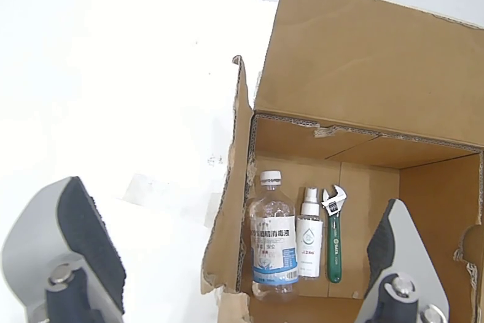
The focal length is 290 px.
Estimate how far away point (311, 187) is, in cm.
47.4
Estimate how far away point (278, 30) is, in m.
0.250
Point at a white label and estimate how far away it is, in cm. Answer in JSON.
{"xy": [274, 264], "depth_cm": 38.9}
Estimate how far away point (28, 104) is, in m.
0.420
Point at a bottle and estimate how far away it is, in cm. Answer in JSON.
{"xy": [271, 212], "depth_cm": 40.1}
